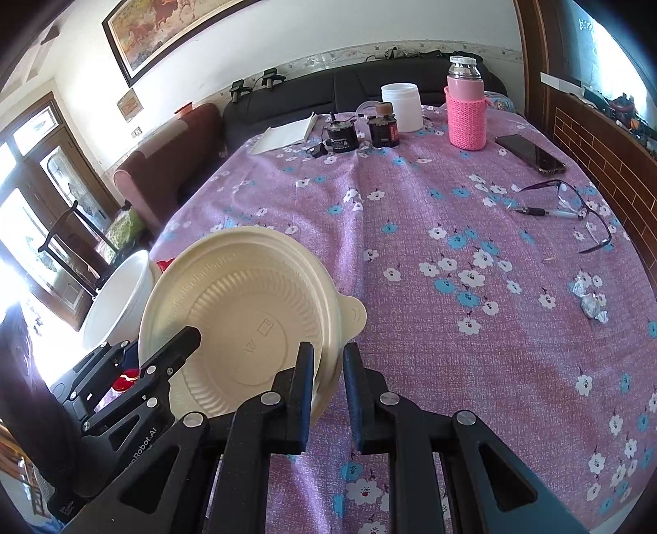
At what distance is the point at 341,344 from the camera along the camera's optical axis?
121 millimetres

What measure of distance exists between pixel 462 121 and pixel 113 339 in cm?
59.3

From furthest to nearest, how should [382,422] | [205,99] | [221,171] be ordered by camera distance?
[205,99] → [221,171] → [382,422]

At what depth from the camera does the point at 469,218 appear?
27.7 centimetres

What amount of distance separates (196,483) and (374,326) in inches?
8.01

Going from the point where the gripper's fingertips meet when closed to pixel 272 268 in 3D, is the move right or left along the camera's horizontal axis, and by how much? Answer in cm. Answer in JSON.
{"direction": "left", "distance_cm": 3.7}

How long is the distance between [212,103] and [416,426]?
2246 mm

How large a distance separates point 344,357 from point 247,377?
0.323 ft

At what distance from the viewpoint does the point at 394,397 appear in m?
0.080

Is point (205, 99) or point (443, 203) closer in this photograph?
point (443, 203)

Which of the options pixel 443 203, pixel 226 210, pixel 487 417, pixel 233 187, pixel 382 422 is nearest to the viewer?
pixel 382 422

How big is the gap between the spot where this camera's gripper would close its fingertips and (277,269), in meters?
0.071

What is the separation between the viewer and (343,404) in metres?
0.189

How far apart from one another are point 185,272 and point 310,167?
372mm

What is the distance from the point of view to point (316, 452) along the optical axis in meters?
0.165

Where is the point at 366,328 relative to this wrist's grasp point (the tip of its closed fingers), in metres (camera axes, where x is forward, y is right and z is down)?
(0.103, 0.038, 0.006)

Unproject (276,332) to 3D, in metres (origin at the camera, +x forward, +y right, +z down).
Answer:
(0.179, -0.035, 0.036)

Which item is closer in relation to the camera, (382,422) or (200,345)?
(382,422)

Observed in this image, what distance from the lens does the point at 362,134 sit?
0.493m

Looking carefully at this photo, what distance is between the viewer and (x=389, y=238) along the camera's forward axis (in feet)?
0.963

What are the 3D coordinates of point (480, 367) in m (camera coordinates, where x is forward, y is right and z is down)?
(0.177, 0.133, 0.071)

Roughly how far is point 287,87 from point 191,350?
67.07 inches

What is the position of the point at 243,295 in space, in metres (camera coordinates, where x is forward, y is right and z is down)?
(0.187, -0.062, 0.009)

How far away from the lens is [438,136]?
43.3 centimetres

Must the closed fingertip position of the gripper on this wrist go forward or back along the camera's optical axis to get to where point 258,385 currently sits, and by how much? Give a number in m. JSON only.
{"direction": "forward", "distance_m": 0.040}

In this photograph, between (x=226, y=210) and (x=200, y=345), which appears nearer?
(x=200, y=345)

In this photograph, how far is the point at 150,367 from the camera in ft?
0.403
